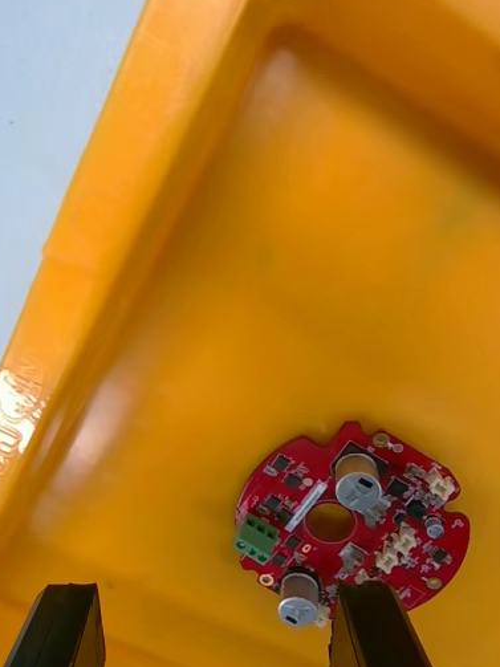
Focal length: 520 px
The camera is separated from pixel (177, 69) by 10 centimeters.
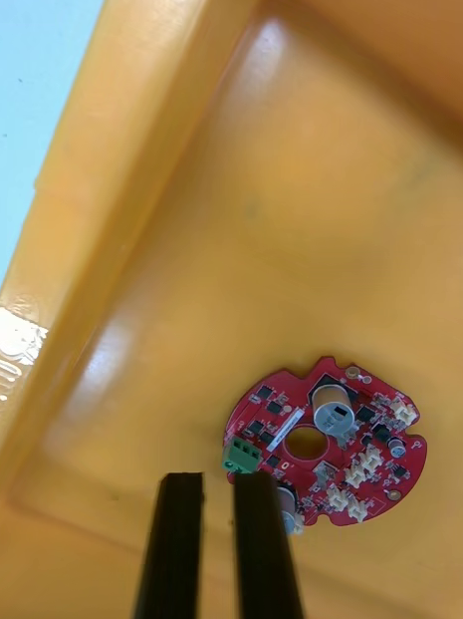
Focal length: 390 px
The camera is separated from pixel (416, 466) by 18 centimeters.
